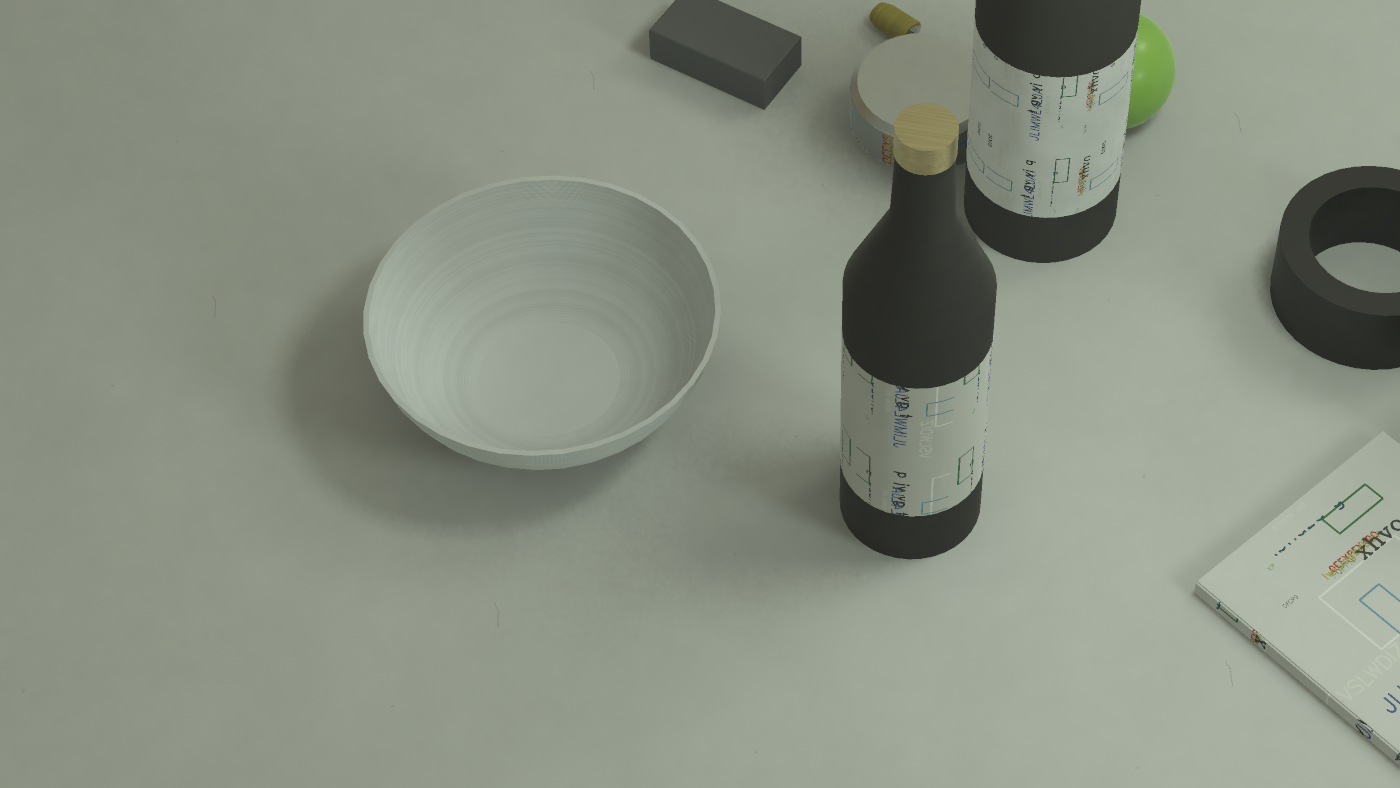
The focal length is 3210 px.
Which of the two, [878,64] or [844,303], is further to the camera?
[878,64]

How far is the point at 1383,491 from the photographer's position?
171.2 cm

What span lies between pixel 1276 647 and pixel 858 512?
22.8 cm

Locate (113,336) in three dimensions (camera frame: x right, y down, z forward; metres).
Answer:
(-0.331, -0.032, 1.812)

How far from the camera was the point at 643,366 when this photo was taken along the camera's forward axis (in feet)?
5.84

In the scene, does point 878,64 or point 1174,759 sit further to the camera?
point 878,64

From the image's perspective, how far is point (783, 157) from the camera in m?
1.88

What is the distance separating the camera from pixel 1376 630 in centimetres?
165.9

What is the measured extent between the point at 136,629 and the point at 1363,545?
2.128ft

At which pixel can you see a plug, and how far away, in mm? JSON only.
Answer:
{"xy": [894, 21], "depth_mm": 1923}

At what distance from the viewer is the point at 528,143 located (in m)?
1.89

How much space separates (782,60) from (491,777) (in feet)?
1.63

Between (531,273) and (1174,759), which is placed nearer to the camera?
(1174,759)

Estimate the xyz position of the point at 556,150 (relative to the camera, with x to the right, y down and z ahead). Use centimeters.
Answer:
(-8.4, -14.3, 188.7)

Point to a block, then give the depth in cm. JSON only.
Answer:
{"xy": [726, 49], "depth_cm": 189.7}

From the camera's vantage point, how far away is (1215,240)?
6.011 ft

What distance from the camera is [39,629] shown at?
1693 millimetres

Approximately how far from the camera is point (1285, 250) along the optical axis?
5.789 ft

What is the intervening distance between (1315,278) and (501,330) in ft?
1.48
